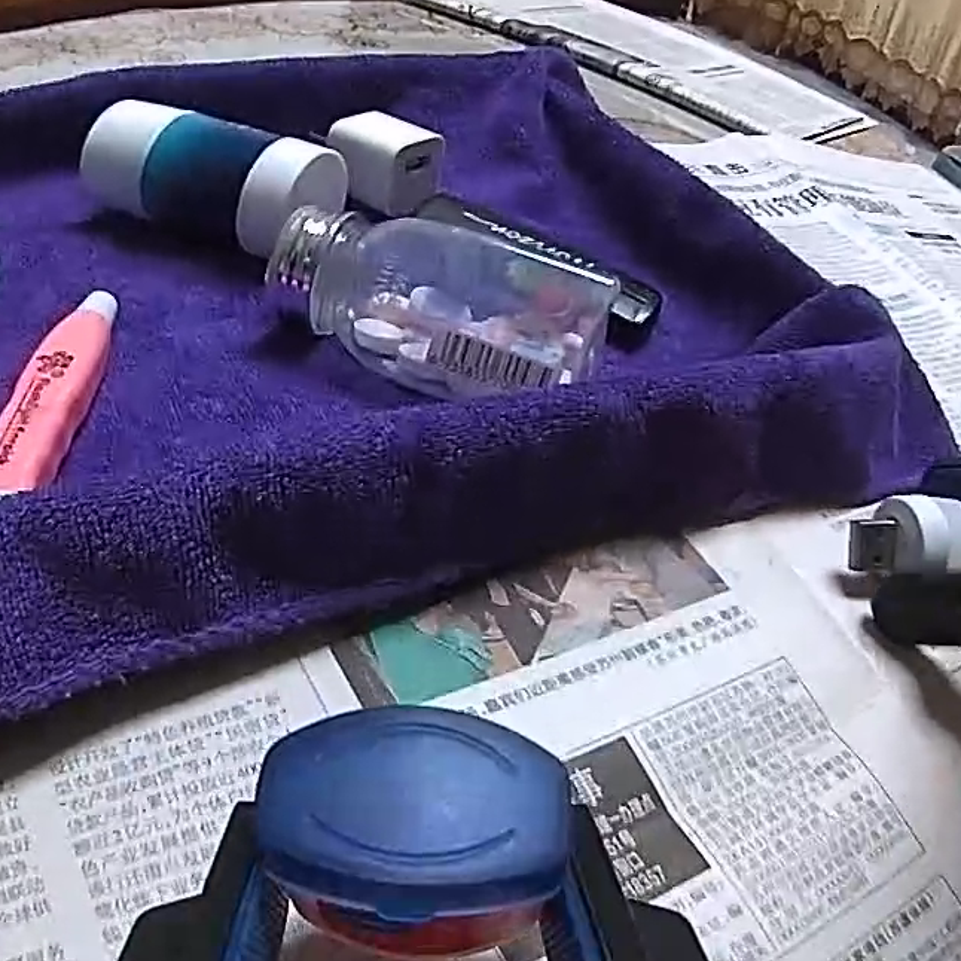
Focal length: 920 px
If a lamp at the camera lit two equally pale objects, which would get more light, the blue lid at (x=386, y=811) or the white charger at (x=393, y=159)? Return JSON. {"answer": "the blue lid"}
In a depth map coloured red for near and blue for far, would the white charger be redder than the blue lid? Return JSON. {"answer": "no"}
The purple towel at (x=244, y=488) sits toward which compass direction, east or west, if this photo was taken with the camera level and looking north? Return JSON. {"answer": "west"}
